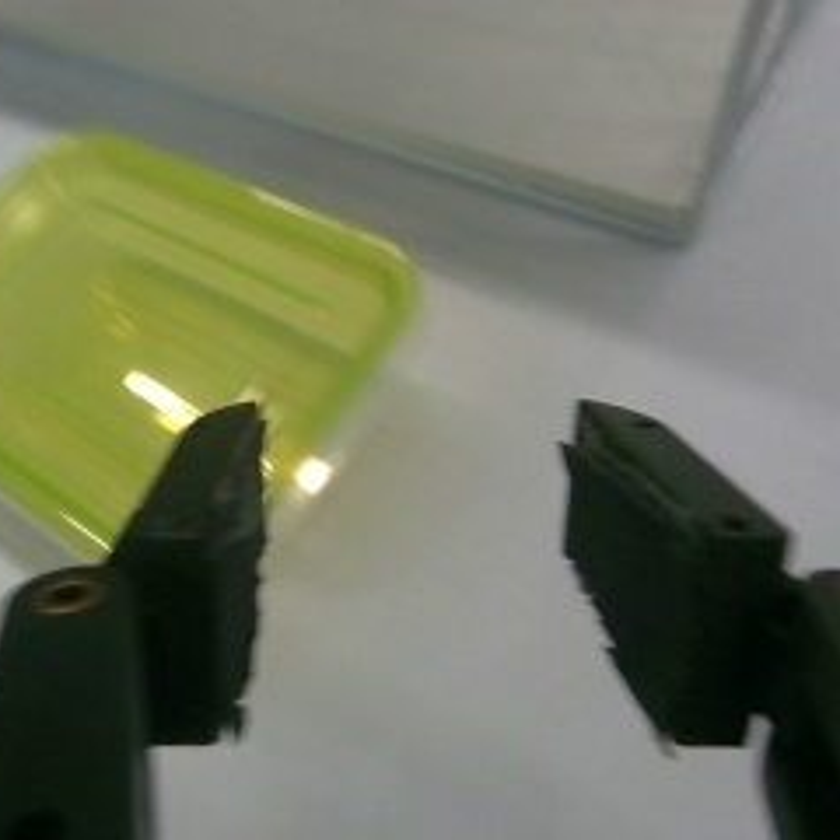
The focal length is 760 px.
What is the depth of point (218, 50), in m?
0.323
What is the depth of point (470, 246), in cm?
26.2
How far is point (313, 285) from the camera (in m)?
0.218
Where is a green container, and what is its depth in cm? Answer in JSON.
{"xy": [120, 330], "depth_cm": 26.0}
